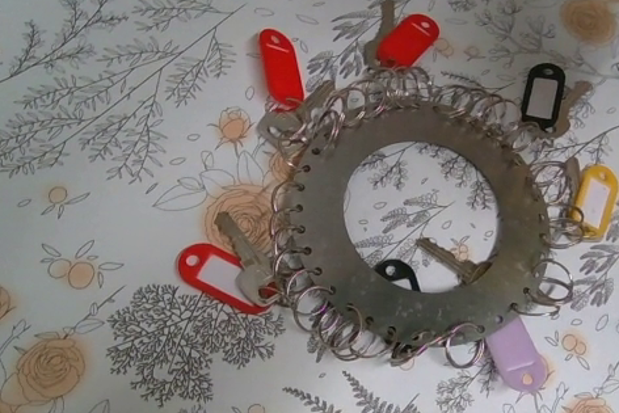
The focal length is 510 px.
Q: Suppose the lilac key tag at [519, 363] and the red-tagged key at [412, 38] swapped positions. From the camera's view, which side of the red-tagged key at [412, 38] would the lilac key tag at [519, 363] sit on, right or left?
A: Left.
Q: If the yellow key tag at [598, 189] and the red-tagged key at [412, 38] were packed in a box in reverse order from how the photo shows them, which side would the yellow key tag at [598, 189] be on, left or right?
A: Left.
